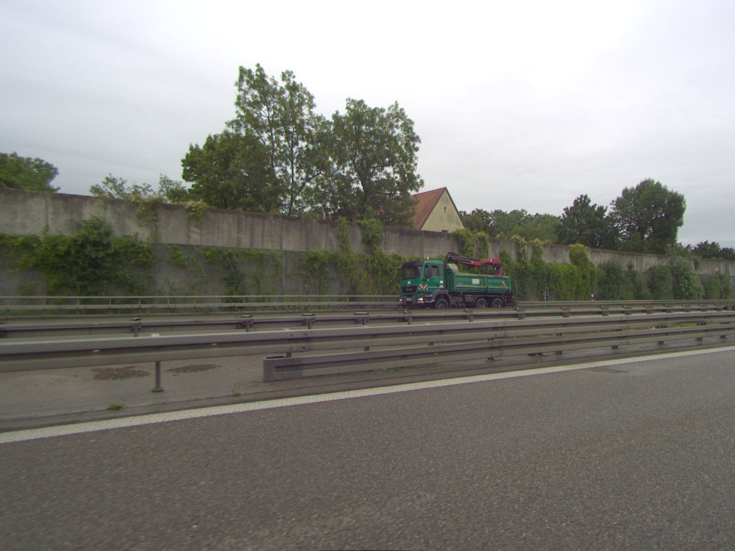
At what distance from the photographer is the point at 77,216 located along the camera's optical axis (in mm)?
22631

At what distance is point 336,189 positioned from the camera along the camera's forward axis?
36937 mm

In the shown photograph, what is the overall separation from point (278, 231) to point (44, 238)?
12593mm

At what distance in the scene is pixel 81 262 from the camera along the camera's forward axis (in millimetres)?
22834

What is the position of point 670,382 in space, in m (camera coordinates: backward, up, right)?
(-6.74, -1.53, 4.53)

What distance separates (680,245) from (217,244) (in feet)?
238

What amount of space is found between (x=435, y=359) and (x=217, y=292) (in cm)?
1961

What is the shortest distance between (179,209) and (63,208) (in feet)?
18.4

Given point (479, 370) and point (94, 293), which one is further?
point (94, 293)

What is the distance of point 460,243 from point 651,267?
33.2 m

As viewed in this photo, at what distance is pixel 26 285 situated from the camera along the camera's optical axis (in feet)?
73.0

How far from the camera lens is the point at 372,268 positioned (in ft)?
109

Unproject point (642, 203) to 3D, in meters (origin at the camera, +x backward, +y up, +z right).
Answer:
(-66.82, 10.19, 40.62)

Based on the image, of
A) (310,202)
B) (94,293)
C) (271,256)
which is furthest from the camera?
(310,202)

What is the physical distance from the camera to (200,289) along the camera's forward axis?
26431 millimetres

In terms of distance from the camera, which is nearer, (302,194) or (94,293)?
(94,293)

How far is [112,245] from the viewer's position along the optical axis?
77.5 feet

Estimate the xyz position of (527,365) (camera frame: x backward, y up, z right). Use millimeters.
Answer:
(-7701, -1478, 2721)

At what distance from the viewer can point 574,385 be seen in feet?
21.4

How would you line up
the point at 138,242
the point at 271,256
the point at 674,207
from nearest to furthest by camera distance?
1. the point at 138,242
2. the point at 271,256
3. the point at 674,207

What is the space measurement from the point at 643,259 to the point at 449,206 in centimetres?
2898

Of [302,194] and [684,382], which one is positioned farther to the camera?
[302,194]

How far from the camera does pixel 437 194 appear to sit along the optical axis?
4722 cm
